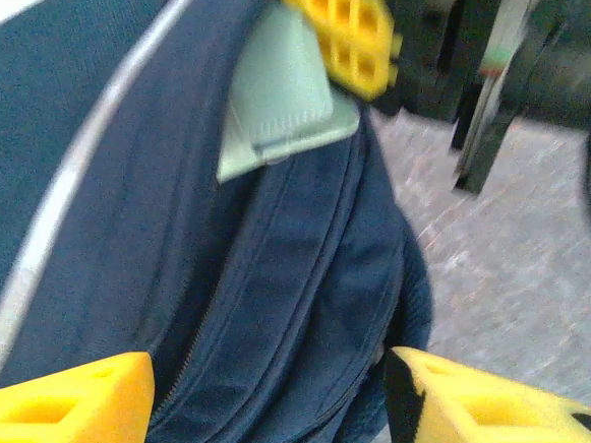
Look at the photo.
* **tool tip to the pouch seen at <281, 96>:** 4.1 inches
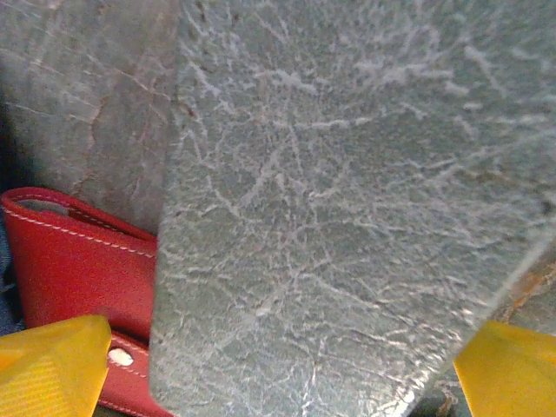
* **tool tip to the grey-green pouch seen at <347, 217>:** 2.0 inches
